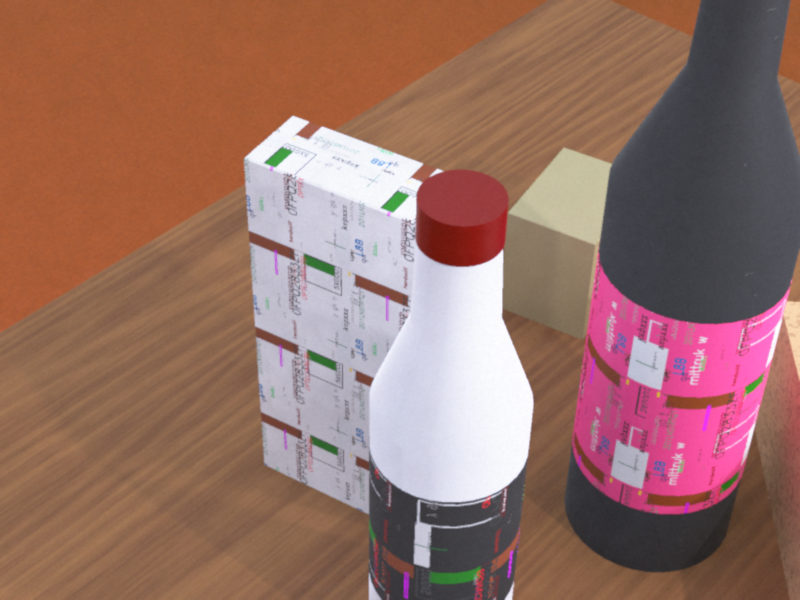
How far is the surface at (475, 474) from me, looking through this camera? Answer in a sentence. Judging by eye, the surface at (475, 474) is 53cm from the camera.
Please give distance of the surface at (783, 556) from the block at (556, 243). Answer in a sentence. The straight-line distance between the surface at (783, 556) and the block at (556, 243) is 19cm.
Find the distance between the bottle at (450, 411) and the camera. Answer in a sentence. The distance between the lens and the bottle at (450, 411) is 51cm.
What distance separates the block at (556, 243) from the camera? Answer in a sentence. The depth of the block at (556, 243) is 74cm.
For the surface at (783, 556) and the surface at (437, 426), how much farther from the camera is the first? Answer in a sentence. The surface at (783, 556) is more remote from the camera than the surface at (437, 426) by 14cm.
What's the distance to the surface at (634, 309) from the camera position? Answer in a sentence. From where the picture was taken, the surface at (634, 309) is about 56cm away.
